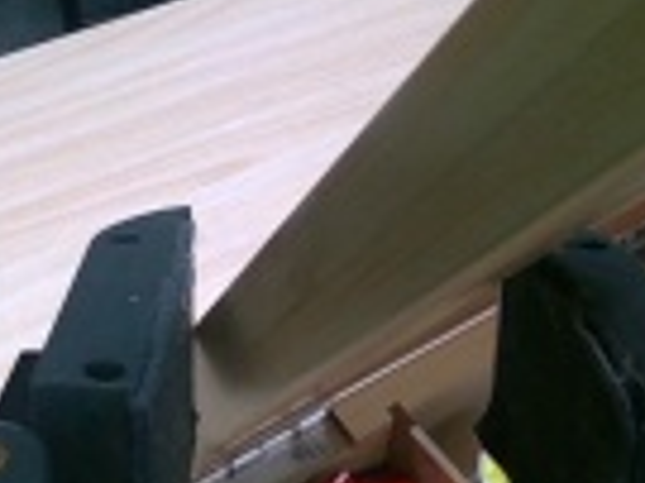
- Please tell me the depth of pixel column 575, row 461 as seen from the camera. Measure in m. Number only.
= 0.087
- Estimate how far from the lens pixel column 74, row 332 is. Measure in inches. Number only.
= 3.2
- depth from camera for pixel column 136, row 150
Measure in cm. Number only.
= 42.4
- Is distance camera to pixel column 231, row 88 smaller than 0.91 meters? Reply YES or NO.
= YES.
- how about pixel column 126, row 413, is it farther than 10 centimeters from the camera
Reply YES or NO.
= NO.
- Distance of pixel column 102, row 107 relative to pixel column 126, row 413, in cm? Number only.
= 38.1
